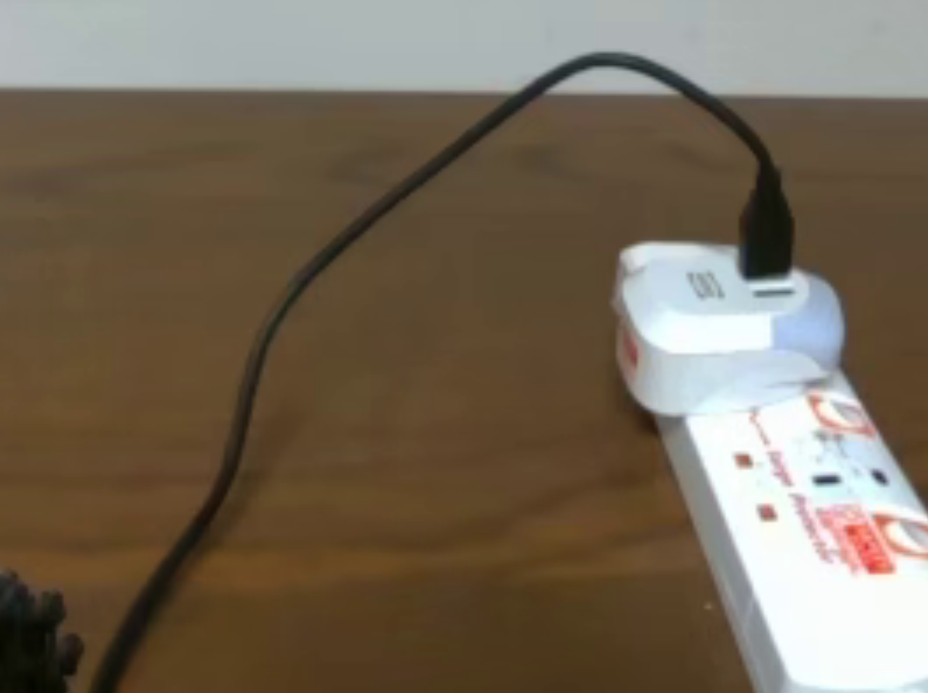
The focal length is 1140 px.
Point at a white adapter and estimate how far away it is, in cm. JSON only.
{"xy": [870, 642], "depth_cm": 28.6}
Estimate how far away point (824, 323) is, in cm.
35.9
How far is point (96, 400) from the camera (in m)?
0.379
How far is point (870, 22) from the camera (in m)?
0.635
